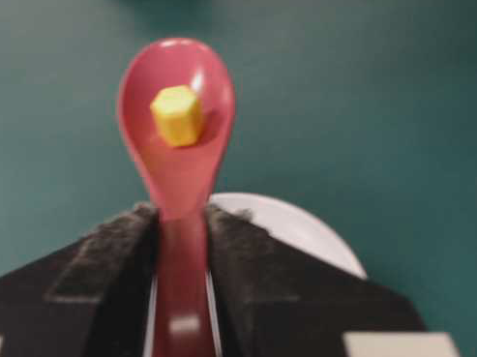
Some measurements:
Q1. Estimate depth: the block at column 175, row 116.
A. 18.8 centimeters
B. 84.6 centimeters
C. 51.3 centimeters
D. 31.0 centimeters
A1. A

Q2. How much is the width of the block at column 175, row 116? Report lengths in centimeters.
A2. 1.4 centimeters

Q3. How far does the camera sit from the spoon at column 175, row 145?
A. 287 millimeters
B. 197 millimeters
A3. B

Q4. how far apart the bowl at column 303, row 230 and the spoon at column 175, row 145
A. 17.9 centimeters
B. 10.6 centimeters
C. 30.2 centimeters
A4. A

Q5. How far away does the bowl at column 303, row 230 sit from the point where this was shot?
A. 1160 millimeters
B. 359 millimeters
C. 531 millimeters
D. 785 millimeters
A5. B

